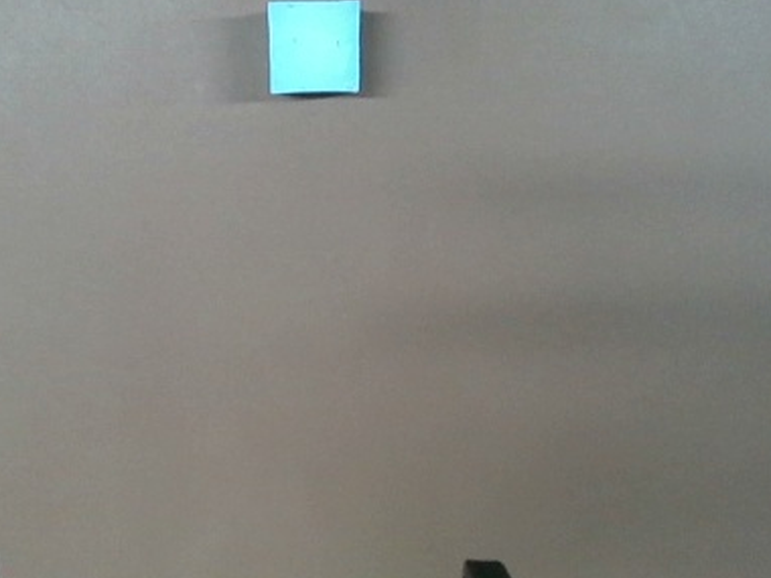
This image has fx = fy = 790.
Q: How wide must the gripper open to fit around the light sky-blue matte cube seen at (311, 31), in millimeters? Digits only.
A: 60
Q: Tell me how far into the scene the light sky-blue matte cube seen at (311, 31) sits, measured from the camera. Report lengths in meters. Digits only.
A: 0.523
